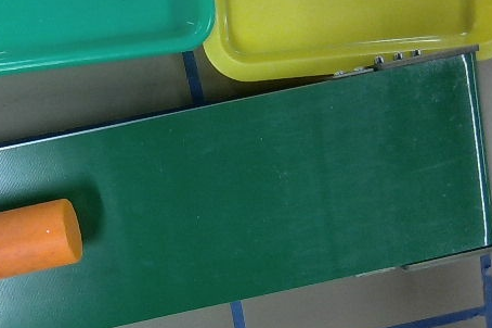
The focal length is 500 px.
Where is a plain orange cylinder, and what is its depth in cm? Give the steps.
Position in the image: (34, 238)
Endpoints: (5, 211), (19, 273)
Apparent size = sqrt((19 - 5)^2 + (273 - 211)^2) = 64 px
Real size ≈ 4.3 cm
Depth = focal length * real size / apparent size = 500 * 4.3 / 64 = 33.6 cm
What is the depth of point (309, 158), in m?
0.37
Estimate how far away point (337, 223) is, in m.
0.38
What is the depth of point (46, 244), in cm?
33.5
